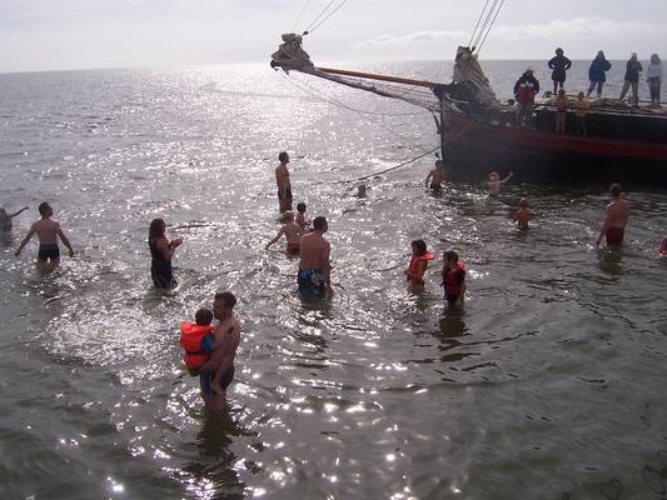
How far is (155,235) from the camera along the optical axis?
33.5 feet

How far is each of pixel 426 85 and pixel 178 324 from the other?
14.4 metres

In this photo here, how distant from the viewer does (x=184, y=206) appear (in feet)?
64.9

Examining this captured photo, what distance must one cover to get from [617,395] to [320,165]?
22.7 m

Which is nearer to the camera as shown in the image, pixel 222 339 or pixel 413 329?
pixel 222 339

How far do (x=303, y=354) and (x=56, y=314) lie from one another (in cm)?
454

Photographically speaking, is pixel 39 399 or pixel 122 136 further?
pixel 122 136

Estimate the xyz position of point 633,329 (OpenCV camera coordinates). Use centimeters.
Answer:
(461, 122, 931)

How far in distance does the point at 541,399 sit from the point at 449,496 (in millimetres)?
2252

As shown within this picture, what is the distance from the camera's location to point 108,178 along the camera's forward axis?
25.7 meters

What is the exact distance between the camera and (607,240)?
13339 millimetres

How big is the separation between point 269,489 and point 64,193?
778 inches

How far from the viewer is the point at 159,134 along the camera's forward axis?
44.8m

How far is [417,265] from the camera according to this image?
10514 millimetres

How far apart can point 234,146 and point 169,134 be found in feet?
33.0

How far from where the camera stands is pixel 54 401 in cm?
741

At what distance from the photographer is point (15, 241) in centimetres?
1506

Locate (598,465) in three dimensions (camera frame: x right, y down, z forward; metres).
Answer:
(2.70, 2.20, 6.17)

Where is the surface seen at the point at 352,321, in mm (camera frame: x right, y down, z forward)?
(298, 1145, 9605)

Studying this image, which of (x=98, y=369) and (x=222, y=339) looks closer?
(x=222, y=339)

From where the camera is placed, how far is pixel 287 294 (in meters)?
10.9

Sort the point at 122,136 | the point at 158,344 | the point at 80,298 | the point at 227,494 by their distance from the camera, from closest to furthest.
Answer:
the point at 227,494
the point at 158,344
the point at 80,298
the point at 122,136

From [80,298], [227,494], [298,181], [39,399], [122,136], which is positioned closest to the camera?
[227,494]
